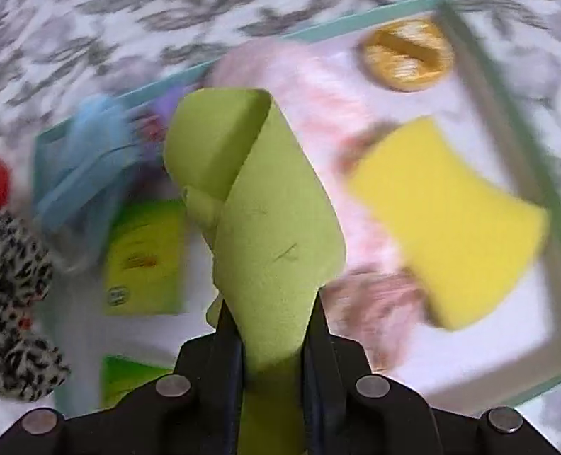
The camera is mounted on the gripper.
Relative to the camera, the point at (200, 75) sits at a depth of twenty-six centimetres.
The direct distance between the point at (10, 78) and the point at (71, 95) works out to nine centimetres.
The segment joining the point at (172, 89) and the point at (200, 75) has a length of two centimetres.
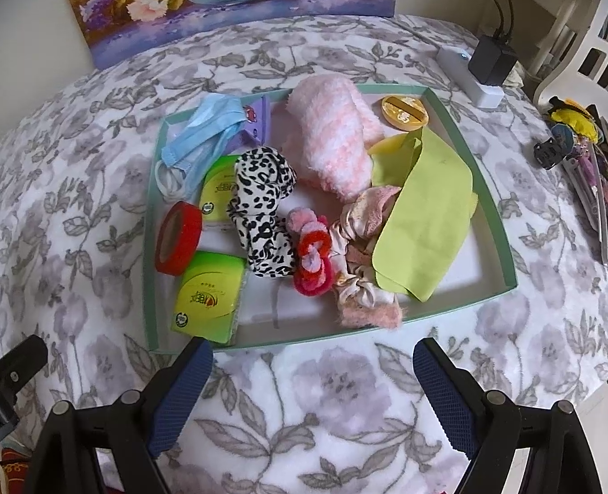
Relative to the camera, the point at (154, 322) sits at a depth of nineteen centimetres.
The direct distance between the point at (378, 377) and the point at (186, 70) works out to forty-three centimetres.
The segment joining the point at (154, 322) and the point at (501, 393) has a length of twenty-two centimetres.
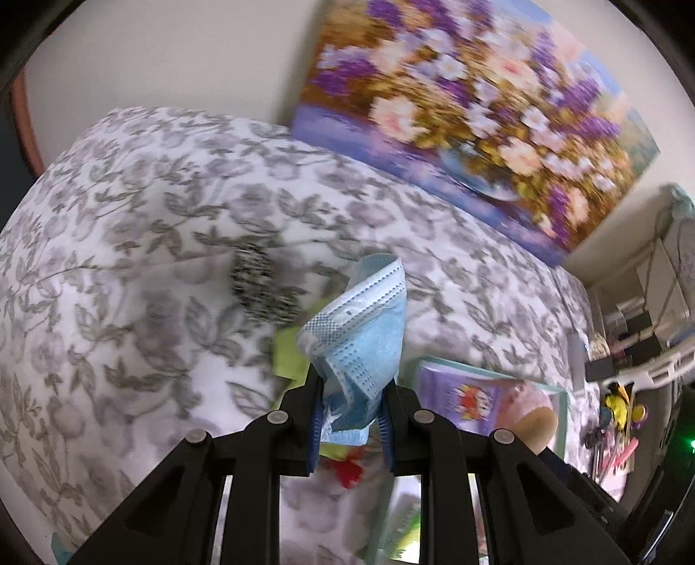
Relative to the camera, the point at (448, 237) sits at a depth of thirty-eight centimetres.
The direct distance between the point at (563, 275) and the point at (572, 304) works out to seven centimetres.
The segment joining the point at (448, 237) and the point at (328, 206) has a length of nineteen centimetres.
